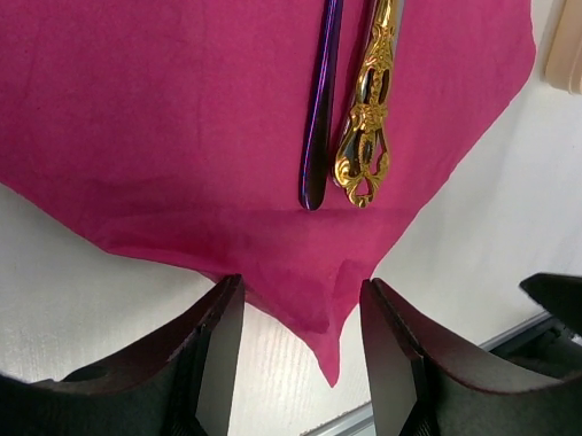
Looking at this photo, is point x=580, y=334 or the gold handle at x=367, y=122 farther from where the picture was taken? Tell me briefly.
Of point x=580, y=334 and the gold handle at x=367, y=122, the camera is farther from point x=580, y=334.

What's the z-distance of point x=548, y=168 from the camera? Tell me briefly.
Point x=548, y=168 lies at roughly 29 cm from the camera.

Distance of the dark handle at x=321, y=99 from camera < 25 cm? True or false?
true

